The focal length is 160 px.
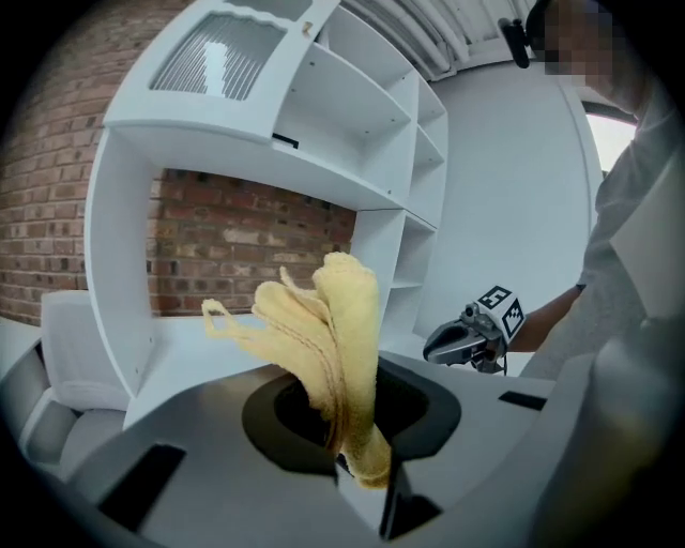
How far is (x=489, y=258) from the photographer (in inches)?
27.22

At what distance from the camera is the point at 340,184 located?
14.79 inches

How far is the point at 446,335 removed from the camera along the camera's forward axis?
270mm

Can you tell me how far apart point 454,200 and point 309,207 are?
0.854m

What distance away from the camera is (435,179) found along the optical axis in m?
0.624

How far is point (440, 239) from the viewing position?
0.895 metres

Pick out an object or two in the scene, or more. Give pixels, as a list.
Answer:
- cloth (337, 344)

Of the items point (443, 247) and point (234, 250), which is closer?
point (234, 250)

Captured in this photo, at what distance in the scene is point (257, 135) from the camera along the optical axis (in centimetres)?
18.7

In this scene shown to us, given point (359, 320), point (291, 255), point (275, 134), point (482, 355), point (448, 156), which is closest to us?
point (359, 320)

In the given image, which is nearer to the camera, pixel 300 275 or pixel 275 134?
pixel 275 134

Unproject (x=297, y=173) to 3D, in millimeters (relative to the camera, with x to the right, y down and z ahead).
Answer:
(-108, -232, 335)

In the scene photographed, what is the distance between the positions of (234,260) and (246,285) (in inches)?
3.90

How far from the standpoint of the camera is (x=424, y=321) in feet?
3.125

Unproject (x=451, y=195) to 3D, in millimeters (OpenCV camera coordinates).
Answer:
(666, -480, 833)

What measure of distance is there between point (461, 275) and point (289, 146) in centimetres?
102.0

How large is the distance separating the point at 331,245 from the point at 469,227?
787 millimetres

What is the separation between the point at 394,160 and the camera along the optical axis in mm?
472
